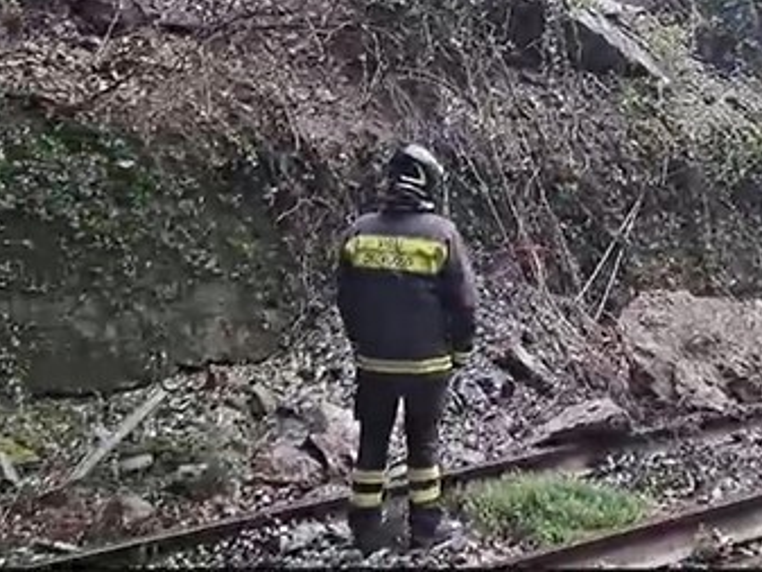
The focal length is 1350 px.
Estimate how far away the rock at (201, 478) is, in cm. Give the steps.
Endpoints: (168, 484), (235, 477)
Real size ~ 37.7 cm
Apparent size = sqrt((235 - 168)**2 + (484 - 477)**2) = 67 px
Depth = focal length * real size / apparent size = 1350 * 37.7 / 67 = 759.6 cm
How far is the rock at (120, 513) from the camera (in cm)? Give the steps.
Endpoints: (99, 513), (155, 513)
Real size ~ 29.3 cm
Apparent size = 155 - 99 = 56 px
Depth = focal length * real size / apparent size = 1350 * 29.3 / 56 = 706.3 cm
